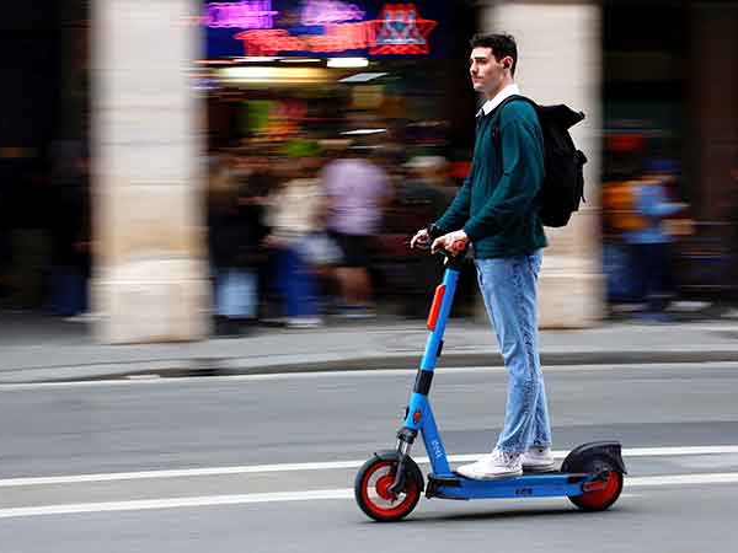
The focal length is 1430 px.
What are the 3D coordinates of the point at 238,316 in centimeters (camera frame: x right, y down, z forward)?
(-110, 34, 1207)

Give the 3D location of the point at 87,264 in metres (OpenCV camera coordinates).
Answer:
(-2.62, -0.11, 13.41)

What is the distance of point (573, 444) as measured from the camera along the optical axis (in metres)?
7.39

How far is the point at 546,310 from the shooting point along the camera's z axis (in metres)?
12.1

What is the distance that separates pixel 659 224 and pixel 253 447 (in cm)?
659

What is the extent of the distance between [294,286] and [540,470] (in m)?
7.05

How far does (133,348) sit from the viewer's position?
11305 millimetres

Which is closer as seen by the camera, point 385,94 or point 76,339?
point 76,339

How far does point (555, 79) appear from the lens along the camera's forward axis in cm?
1213

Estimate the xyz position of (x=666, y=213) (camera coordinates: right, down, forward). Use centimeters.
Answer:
(268, -57, 1295)

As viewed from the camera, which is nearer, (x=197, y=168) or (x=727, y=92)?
(x=197, y=168)

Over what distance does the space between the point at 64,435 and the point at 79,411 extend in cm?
85

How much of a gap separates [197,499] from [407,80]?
911cm

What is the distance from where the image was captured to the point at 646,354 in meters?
10.9

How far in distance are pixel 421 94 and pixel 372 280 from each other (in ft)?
8.33

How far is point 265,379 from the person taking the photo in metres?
10.0

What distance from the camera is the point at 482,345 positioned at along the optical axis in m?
11.1

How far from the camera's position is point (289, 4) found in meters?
14.1

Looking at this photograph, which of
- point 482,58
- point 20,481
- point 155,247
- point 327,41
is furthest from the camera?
point 327,41

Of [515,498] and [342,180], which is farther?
[342,180]

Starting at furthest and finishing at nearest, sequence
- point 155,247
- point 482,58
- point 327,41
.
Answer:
point 327,41 > point 155,247 > point 482,58

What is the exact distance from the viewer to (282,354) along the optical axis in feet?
35.5

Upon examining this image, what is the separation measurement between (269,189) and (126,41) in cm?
205
